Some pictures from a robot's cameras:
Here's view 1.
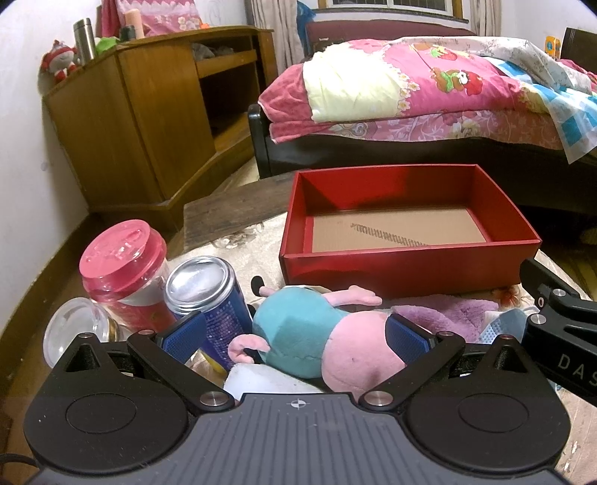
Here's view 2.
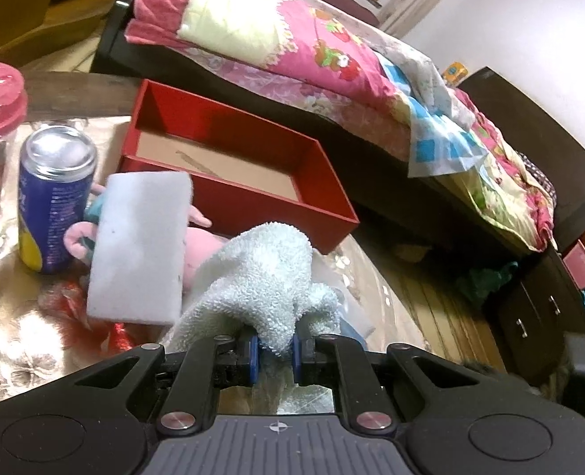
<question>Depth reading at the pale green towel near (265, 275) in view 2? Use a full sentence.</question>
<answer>The photo places the pale green towel near (265, 275) in view 2 at a depth of 0.120 metres.</answer>
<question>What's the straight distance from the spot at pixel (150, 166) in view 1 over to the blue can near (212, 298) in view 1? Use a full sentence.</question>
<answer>The blue can near (212, 298) in view 1 lies at a distance from the spot at pixel (150, 166) in view 1 of about 0.722 metres.</answer>
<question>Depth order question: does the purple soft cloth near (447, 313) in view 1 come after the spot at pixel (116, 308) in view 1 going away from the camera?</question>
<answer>Yes</answer>
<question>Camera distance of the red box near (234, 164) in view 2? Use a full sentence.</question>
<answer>Relative to the camera, the red box near (234, 164) in view 2 sits at a depth of 0.476 metres.</answer>
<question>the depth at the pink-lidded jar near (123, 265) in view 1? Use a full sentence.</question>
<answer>In camera coordinates, the pink-lidded jar near (123, 265) in view 1 has a depth of 0.174 metres.</answer>
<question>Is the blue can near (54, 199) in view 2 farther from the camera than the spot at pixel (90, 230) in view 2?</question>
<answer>No</answer>
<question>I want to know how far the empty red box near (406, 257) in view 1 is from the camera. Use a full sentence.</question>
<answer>The depth of the empty red box near (406, 257) in view 1 is 0.247 metres.</answer>
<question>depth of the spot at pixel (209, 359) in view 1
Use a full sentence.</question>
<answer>The spot at pixel (209, 359) in view 1 has a depth from the camera of 0.222 metres.</answer>
